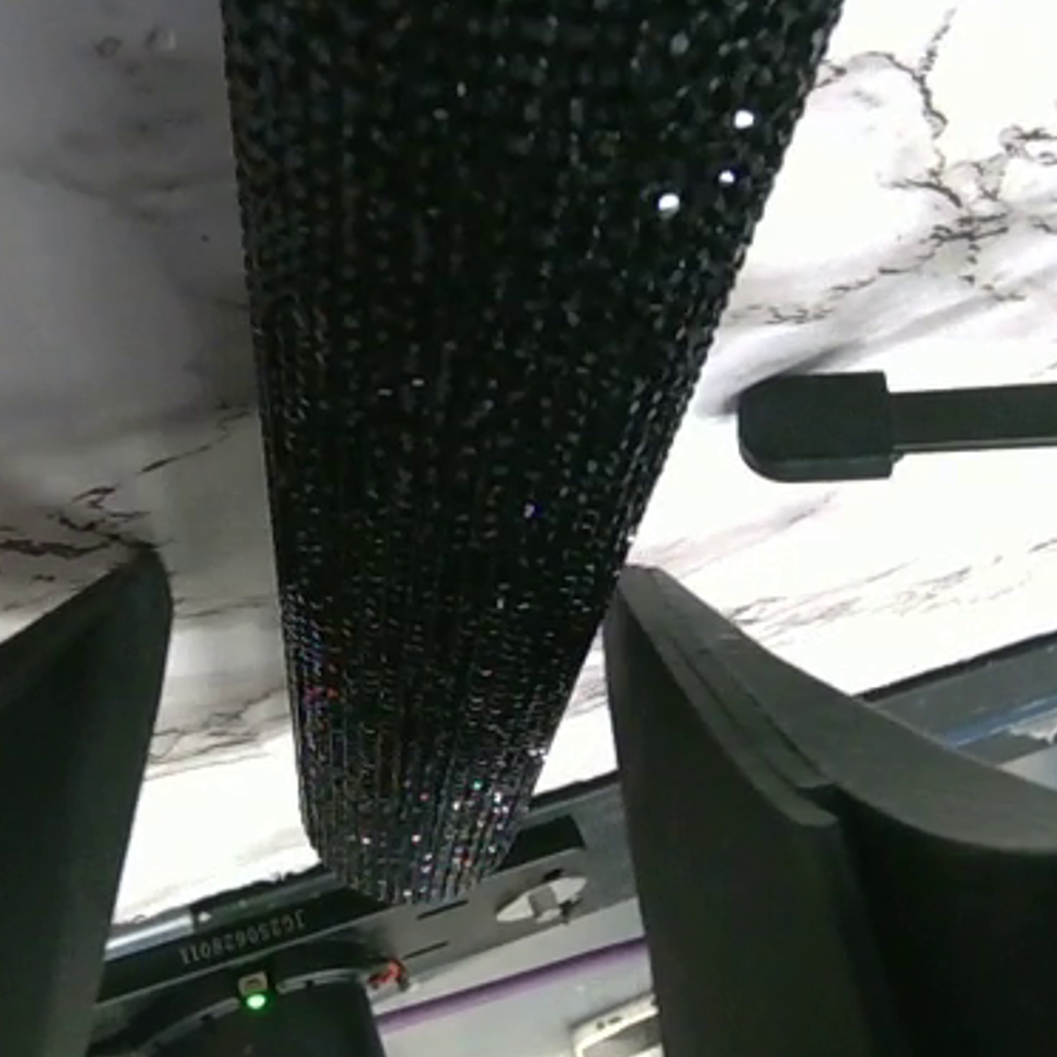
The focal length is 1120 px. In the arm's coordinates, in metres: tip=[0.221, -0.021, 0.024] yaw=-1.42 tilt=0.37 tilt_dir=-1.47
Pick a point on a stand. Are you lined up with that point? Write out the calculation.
Stand: at (805, 424)
Going straight down, the gripper lands at: (394, 591)
Offset right in the image ≈ 0.064 m
Offset up in the image ≈ 0.003 m
Image right, in the arm's axes = (cos(yaw), sin(yaw)) = (cos(-1.42), sin(-1.42)) = (0.150, -0.989)
Image up, in the arm's axes = (-sin(yaw), cos(yaw)) = (0.989, 0.150)
Move = offset right × image right + offset up × image up = 0.064 × (0.150, -0.989) + 0.003 × (0.989, 0.150) = (0.013, -0.063) m
Target = tip + move = (0.221, -0.021) + (0.013, -0.063) = (0.234, -0.084) m
Distance to move = √(0.013² + (-0.063)²) = 0.064 m
Lined up (within 0.02 m)? 0.064 ≥ 0.02, so no
